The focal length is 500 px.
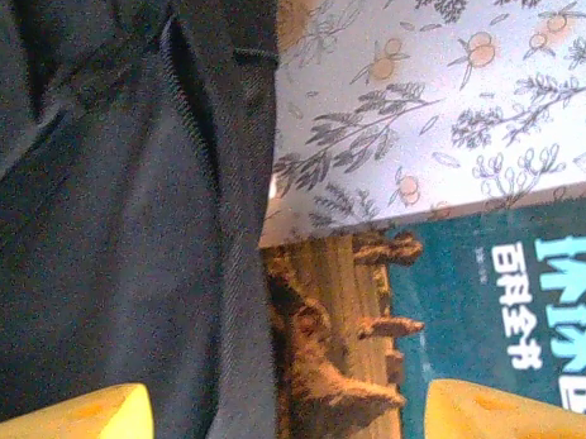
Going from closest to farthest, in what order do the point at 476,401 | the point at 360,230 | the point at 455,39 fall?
the point at 476,401 < the point at 455,39 < the point at 360,230

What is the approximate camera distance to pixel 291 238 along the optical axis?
0.282m

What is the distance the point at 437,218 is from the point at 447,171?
22 mm

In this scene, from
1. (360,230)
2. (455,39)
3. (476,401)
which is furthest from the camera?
(360,230)

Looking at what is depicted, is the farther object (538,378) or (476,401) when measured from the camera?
(538,378)

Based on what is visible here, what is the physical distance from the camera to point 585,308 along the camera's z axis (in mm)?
189

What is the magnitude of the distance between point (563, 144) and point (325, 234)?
4.75 inches

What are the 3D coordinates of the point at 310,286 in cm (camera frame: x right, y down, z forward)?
(0.9, 3.6, 26.7)

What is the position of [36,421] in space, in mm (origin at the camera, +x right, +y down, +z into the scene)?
(-39, 31, 74)

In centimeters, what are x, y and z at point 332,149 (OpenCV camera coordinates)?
(2.1, -3.7, 26.5)

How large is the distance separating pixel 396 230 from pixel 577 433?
170 mm

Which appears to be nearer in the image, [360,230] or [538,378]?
[538,378]

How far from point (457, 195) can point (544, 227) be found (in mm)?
40

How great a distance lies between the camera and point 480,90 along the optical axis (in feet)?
0.718

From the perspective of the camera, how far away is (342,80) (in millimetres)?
260

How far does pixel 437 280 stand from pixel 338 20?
0.470 ft

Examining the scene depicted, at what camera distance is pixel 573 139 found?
0.198 metres

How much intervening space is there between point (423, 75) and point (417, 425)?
163 mm

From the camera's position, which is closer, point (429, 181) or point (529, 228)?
point (529, 228)

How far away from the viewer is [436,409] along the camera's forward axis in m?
0.089

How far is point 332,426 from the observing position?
0.252 m

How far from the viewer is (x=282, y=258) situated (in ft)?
0.916

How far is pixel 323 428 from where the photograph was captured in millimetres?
255
